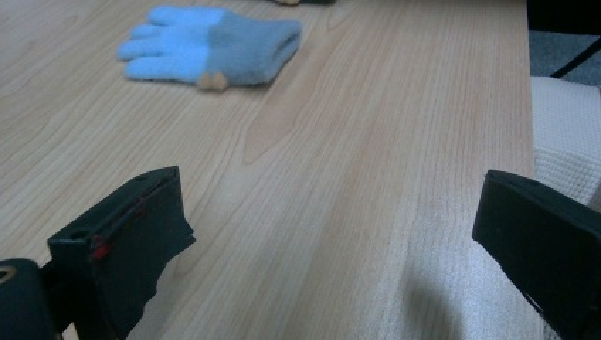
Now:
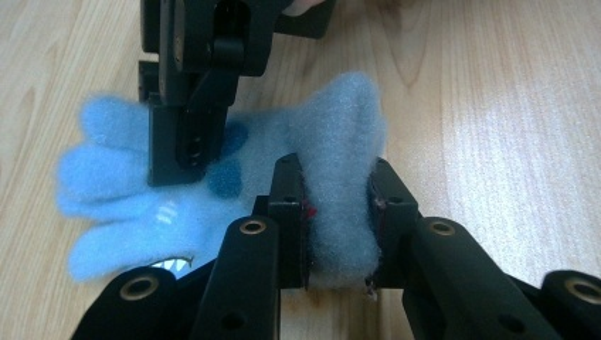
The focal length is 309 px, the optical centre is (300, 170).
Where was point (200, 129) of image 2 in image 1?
moved
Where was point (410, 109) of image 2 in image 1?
[323, 42]
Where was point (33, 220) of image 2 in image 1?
[85, 44]
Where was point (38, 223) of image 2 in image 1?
[88, 45]
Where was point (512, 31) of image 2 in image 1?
[395, 25]
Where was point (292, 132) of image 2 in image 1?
[251, 23]
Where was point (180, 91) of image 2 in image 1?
moved
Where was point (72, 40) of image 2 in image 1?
out of view
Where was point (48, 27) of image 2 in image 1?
out of view
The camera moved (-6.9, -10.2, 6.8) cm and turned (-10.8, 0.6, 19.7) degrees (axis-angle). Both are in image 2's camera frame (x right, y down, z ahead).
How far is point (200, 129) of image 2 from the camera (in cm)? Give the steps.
Match in image 1: it moved, so can't triangulate
Depth ≈ 9.0 cm
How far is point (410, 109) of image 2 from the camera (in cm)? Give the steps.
Match in image 1: (323, 42)
Lens distortion: small
Without the rotation = (323, 42) rotated by (10.8, -0.6, -19.7) degrees = (262, -32)
Shift in x = 262 − 410 = -148 px
Pixels from centre = 262 − 300 = -38 px
Depth = (focal length × move right − pixels from centre × move ahead) ÷ shift = (309 × (-6.9) − (-38) × 6.8) ÷ (-148) = (-2132.1 − (-258.4)) ÷ (-148) = -1873.7 ÷ (-148) = 12.7 cm
